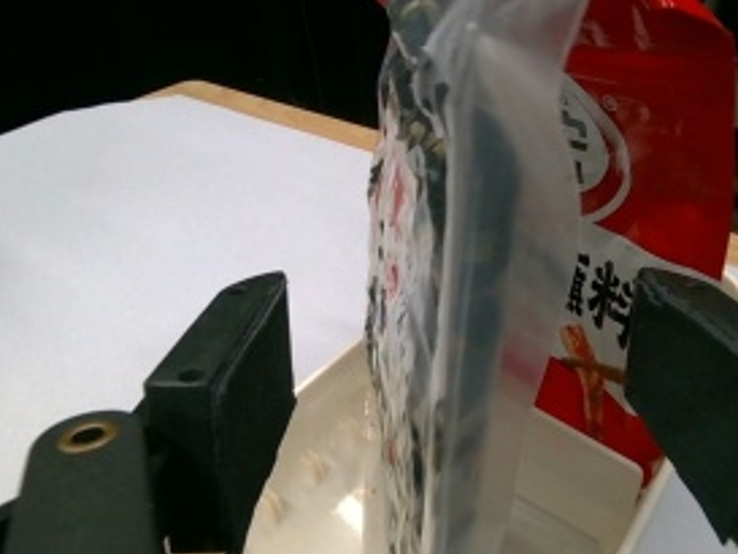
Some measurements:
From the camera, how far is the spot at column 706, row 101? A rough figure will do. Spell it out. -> Fourteen centimetres.
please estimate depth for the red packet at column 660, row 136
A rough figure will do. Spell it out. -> Sixteen centimetres.
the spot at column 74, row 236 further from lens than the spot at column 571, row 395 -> Yes.
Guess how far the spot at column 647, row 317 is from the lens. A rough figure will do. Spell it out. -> Nine centimetres.
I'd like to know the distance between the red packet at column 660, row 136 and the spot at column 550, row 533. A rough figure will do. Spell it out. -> Seventeen centimetres.
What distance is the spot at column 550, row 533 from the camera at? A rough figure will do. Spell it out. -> Twenty-four centimetres.
